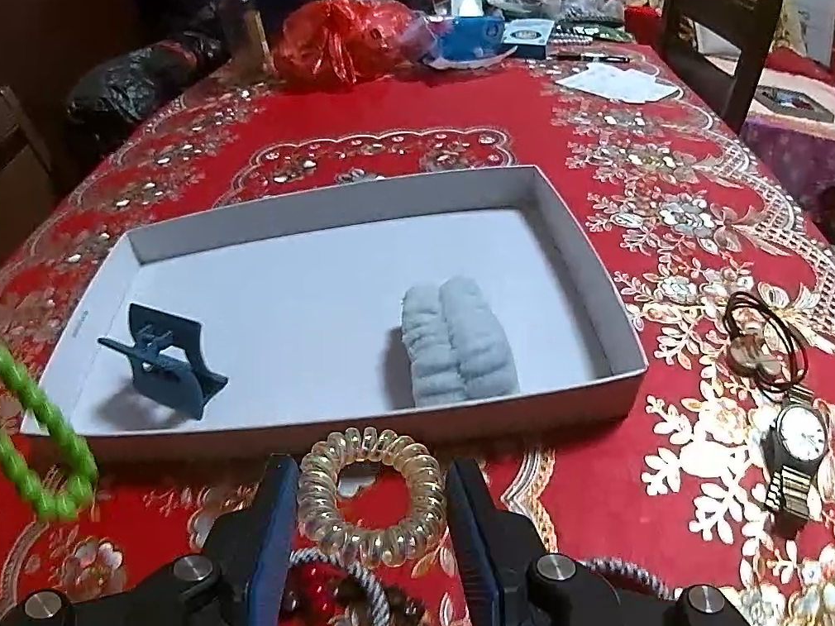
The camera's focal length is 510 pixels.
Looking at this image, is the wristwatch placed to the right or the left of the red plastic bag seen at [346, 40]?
right
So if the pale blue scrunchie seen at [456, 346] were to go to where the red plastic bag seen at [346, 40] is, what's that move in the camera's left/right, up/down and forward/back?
2.6 in left, 17.3 in up and 16.3 in forward
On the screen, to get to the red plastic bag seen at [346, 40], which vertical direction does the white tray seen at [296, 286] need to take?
up
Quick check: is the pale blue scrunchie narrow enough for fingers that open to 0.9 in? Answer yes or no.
no
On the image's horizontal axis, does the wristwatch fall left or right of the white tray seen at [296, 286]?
right
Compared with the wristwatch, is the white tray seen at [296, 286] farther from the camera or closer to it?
farther
